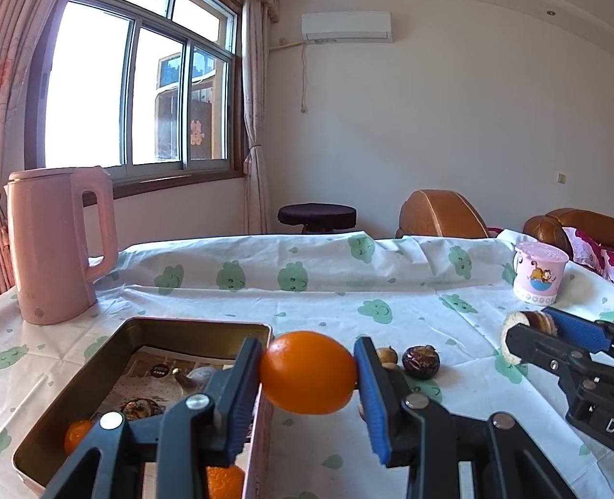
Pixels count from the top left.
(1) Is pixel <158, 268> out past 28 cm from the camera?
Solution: yes
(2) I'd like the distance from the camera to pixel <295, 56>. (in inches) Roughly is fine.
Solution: Roughly 91 in.
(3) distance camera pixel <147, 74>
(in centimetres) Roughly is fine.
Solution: 131 cm from the camera.
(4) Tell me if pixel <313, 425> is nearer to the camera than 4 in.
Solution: no
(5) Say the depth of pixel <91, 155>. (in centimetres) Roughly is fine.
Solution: Roughly 107 cm.
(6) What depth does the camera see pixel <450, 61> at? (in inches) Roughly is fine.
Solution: Pixel <450, 61> sits about 79 in away.
